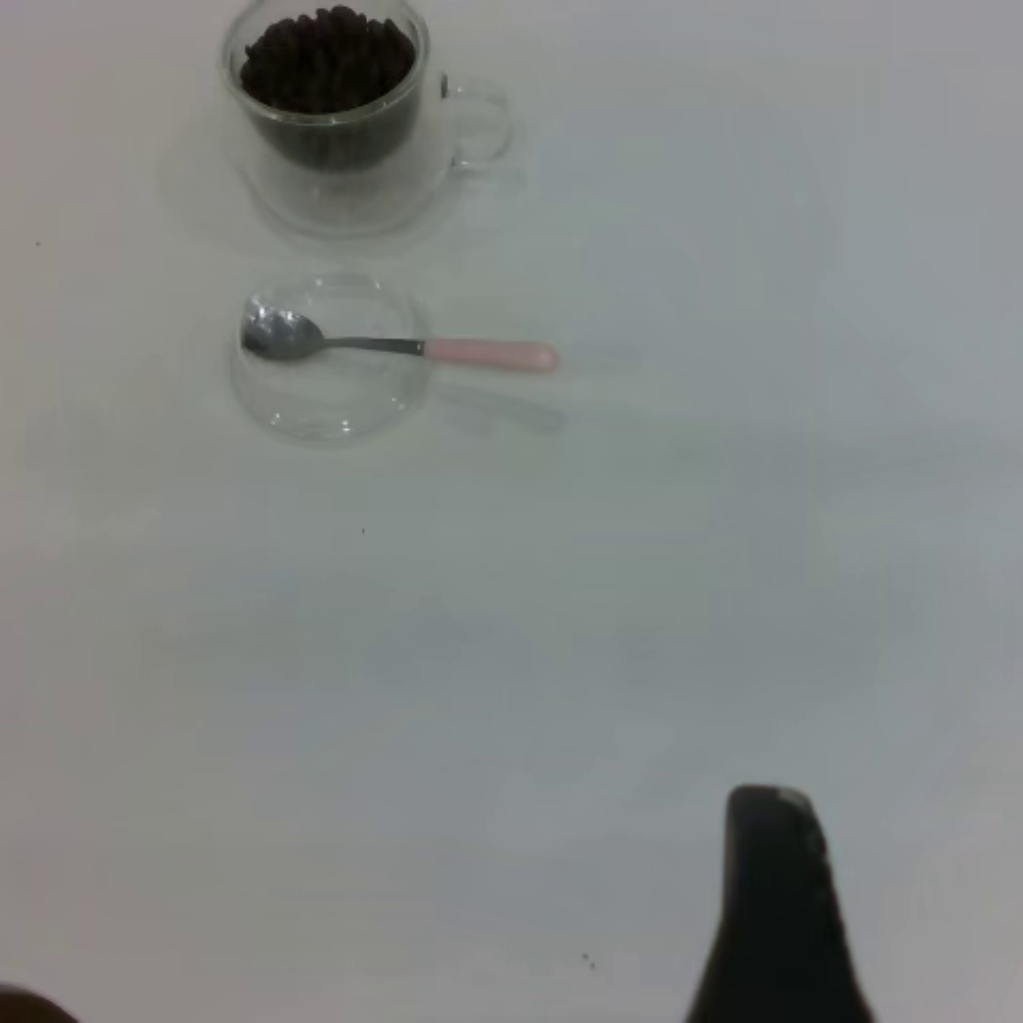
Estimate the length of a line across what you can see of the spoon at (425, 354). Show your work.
True span ≈ 13.4 cm
Opposite edges: (241, 331), (550, 370)
Span in the image = √((550 − 241)² + (370 − 331)²) = 311 px
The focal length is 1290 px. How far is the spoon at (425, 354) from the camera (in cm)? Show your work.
Depth = focal length × true span / span in the image = 1290 × 13.4 / 311 = 55.6 cm
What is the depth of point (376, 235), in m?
0.588
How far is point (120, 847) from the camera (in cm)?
45.8
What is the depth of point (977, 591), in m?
0.503
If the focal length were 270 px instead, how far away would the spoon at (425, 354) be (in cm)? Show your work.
Depth = focal length × true span / span in the image = 270 × 13.4 / 311 = 11.6 cm
